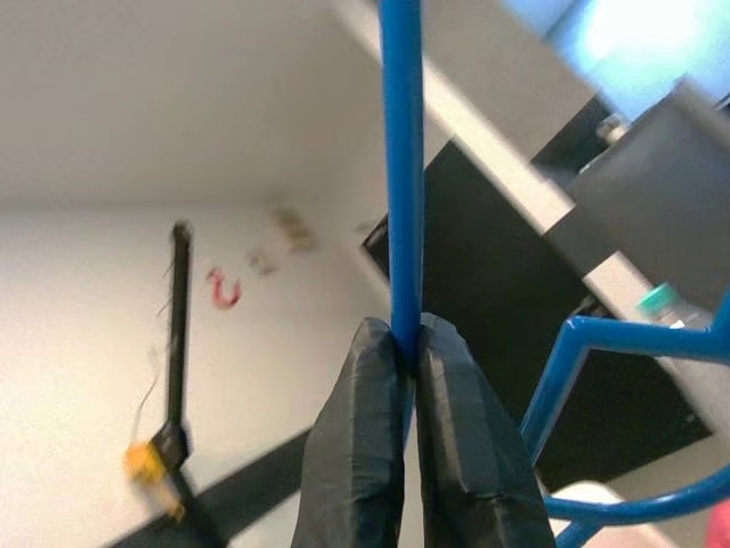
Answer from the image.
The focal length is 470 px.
[request] Depth to pixel (451, 419), please.
[reply] 0.068 m
[request] Estimate the camera's range to pixel (371, 405).
[reply] 0.071 m
[request] What's the depth to pixel (358, 368)?
[reply] 0.079 m
[request] How do pixel (335, 411) and pixel (405, 313) compare, which is closer to the camera?
[reply] pixel (335, 411)
[request] Could you check if pixel (449, 421) is closer to the camera than 0.029 m? Return a boolean.
[reply] false
[request] Find the depth of pixel (532, 493).
[reply] 0.065 m
